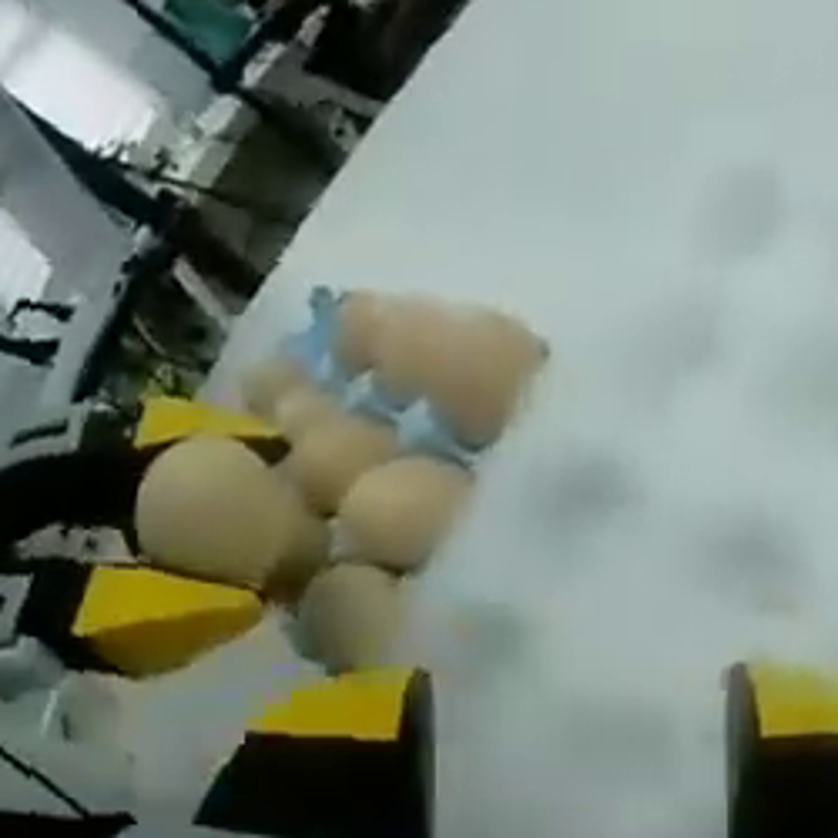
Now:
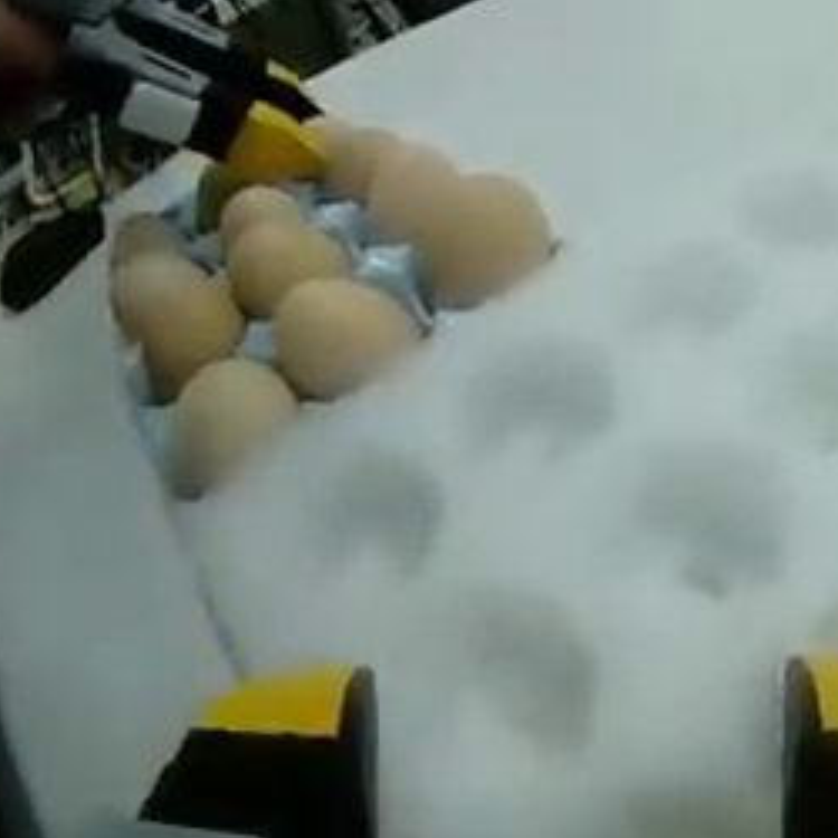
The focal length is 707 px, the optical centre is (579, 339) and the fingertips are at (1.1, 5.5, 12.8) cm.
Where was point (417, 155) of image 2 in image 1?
[401, 308]
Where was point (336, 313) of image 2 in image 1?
[394, 499]
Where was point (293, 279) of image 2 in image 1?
[349, 479]
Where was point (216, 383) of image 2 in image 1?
[327, 590]
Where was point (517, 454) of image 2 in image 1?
[576, 562]
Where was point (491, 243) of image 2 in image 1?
[492, 372]
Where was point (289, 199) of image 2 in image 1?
[321, 393]
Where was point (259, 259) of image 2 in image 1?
[315, 472]
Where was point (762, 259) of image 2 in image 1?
[728, 279]
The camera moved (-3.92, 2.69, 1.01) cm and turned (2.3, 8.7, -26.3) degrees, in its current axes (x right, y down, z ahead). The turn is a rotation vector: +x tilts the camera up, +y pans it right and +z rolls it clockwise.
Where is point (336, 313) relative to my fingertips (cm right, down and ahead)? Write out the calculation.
In image 1: (394, 499)
Lens distortion: small
Corrected for the turn = (394, 499) rotated by (-2.3, -8.7, 26.3) degrees = (212, 408)
Disparity in x = 212 - 336 = -124 px
Pixels from centre = 212 - 579 = -367 px
Depth = (focal length * move right - pixels from centre * move ahead) / disparity = (707 * (-3.92) - (-367) * 1.01) / (-124) = (-2771.44 - (-370.67)) / (-124) = -2400.77 / (-124) = 19.4 cm
Right of the camera: about -7.0 cm
Down from the camera: about -0.7 cm
From the fingertips = (right, down, depth) - fingertips = (-7.0, -0.7, 19.4) - (1.1, 5.5, 12.8) = (-8.1, -6.2, 6.6) cm
Between the fingers? no
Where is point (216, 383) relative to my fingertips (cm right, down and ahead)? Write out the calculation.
In image 1: (327, 590)
Lens distortion: significant, but it mostly cancels in the depth
Corrected for the turn = (327, 590) rotated by (-2.3, -8.7, 26.3) degrees = (94, 466)
Disparity in x = 94 - 216 = -122 px
Pixels from centre = 94 - 579 = -485 px
Depth = (focal length * move right - pixels from centre * move ahead) / disparity = (707 * (-3.92) - (-485) * 1.01) / (-122) = (-2771.44 - (-489.85)) / (-122) = -2281.59 / (-122) = 18.7 cm
Right of the camera: about -10.6 cm
Down from the camera: about 1.3 cm
From the fingertips = (right, down, depth) - fingertips = (-10.6, 1.3, 18.7) - (1.1, 5.5, 12.8) = (-11.7, -4.2, 5.9) cm
Between the fingers? no
